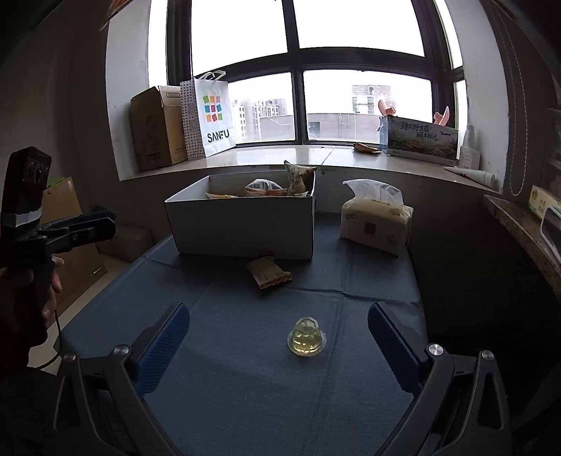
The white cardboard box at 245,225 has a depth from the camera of 14.7 in.
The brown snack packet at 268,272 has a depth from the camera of 13.5 in.
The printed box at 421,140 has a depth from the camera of 23.7 in.
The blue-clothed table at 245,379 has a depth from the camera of 8.0 in.
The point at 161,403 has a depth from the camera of 6.6 in.
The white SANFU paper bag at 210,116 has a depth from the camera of 34.6 in.
